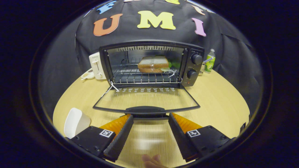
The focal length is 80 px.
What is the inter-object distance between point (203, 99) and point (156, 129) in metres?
0.21

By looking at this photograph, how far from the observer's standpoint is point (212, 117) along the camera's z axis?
164 millimetres

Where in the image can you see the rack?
(144, 76)

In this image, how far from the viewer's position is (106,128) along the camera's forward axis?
3.09 inches

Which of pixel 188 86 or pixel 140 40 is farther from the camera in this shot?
pixel 188 86

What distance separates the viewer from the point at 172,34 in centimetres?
48.7

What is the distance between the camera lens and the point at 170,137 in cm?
13.2

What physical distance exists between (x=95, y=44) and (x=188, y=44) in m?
0.74

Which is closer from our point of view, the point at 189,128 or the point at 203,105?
the point at 189,128

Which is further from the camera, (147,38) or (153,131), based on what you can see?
(147,38)

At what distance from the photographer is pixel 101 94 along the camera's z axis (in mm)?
244

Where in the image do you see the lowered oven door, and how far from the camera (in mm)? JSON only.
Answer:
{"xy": [144, 99], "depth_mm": 234}

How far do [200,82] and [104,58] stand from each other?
41.5 centimetres

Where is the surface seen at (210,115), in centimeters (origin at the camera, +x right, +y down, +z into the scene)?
(19.1, 10.5, 17.2)

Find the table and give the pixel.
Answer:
(217, 98)

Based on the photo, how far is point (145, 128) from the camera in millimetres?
155

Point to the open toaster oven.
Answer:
(151, 64)

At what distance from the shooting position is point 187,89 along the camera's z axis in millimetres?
279

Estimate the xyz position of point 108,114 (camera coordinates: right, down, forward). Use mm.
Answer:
(-123, 88, 179)

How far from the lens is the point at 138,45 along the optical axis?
170mm

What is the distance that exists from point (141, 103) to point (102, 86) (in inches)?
7.96
